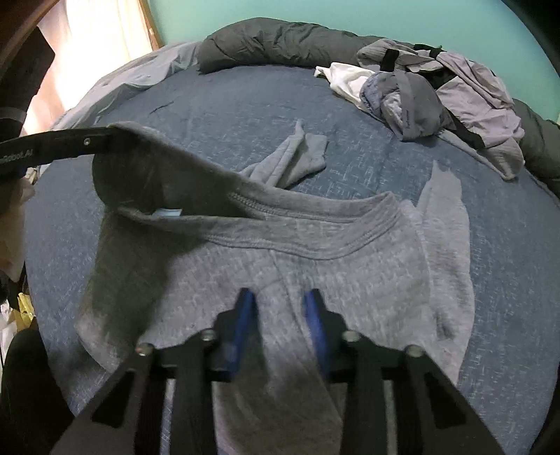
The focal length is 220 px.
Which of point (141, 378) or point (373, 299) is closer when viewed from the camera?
point (141, 378)

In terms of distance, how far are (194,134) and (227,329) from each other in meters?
0.430

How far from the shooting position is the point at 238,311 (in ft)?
0.310

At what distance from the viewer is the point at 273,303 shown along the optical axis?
0.375ft

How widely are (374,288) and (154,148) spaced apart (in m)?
0.174

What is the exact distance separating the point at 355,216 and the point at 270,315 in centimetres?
9.5

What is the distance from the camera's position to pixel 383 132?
369 millimetres

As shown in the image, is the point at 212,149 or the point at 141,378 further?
the point at 212,149

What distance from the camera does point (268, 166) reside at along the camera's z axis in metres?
0.262

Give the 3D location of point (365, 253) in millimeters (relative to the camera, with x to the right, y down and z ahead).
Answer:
(58, 10, 137)

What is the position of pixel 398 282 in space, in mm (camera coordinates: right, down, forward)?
(78, 28, 124)

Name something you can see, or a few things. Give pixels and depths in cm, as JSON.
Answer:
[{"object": "waistband", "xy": [315, 241], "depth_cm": 14.1}]

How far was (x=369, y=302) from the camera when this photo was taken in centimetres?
11.9

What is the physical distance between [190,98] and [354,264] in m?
0.708

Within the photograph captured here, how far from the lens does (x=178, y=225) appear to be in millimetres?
143

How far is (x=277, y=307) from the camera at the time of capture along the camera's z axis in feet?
0.370

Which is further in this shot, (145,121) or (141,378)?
(145,121)

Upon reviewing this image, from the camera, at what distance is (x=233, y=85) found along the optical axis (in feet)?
1.827
